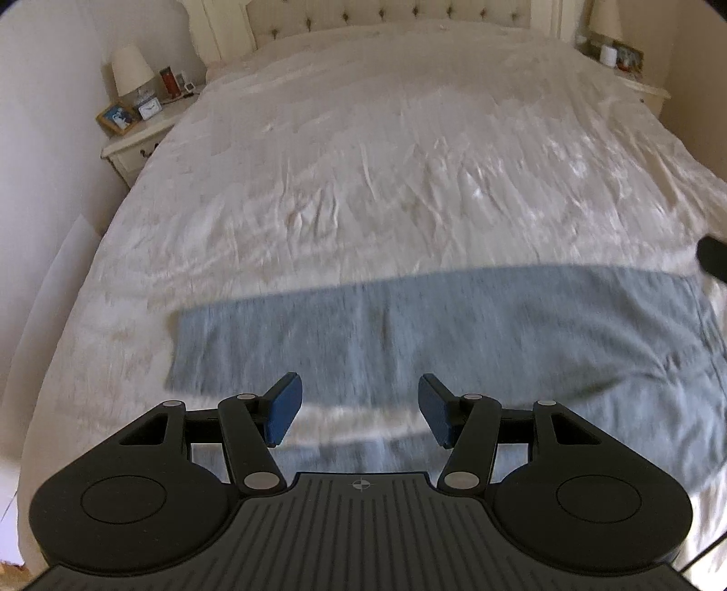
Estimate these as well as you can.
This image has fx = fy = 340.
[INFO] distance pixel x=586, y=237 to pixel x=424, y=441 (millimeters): 414
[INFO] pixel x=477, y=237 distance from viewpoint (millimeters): 485
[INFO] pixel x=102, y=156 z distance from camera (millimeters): 1216
